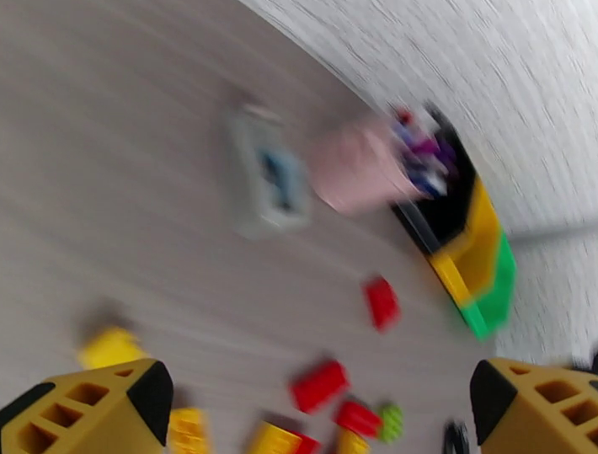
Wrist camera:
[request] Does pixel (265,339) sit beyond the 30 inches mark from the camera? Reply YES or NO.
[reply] NO.
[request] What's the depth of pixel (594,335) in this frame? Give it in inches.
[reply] I'd say 22.1 inches.
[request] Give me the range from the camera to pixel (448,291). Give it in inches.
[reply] I'd say 22.8 inches.
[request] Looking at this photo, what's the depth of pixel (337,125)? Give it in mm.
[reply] 450 millimetres from the camera.
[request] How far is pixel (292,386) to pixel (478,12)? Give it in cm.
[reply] About 48.6 centimetres.
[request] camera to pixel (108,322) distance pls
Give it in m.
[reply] I'd estimate 0.237 metres.
